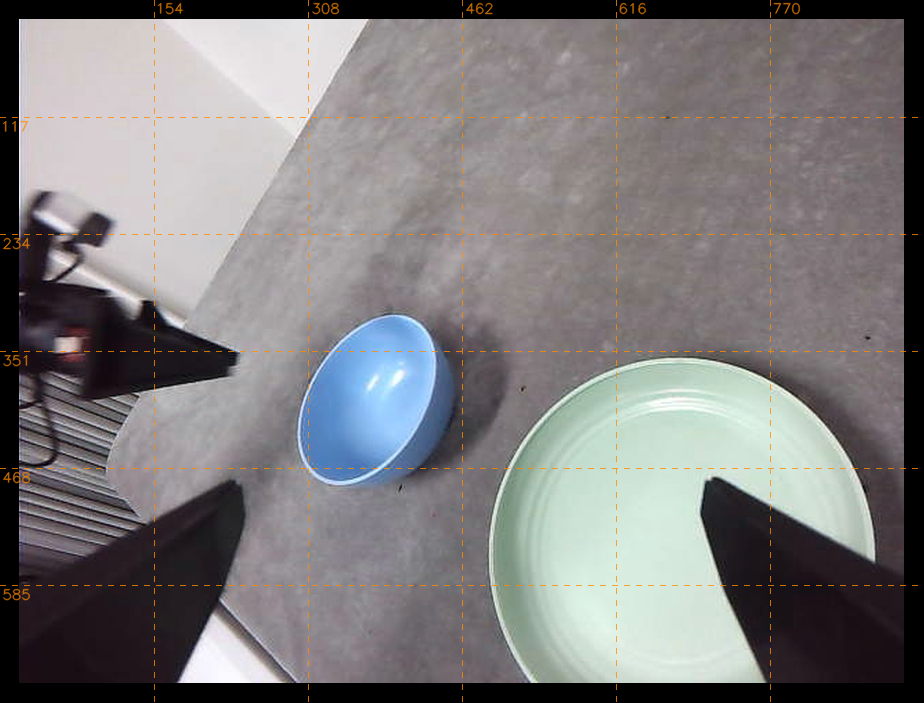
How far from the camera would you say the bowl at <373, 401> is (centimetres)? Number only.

51.4

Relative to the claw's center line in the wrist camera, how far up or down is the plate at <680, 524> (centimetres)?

down by 13.9

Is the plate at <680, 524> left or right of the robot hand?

right

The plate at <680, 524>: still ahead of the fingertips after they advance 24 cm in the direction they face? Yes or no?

No.

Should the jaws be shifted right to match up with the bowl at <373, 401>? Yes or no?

No.

